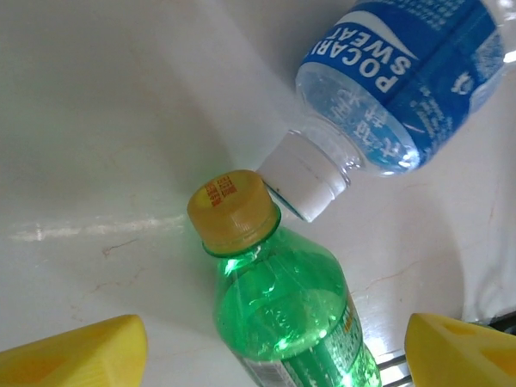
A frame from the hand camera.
Suppose a bug flipped the camera feed horizontally. Would the green-labelled bottle seen at 287,320 then show up to the left or right of the Pocari bottle seen at 403,69?
right
A tray lid slides in from the camera's right side. Which is hidden last: the white cap seen at 298,172 or the Pocari bottle seen at 403,69?
the white cap
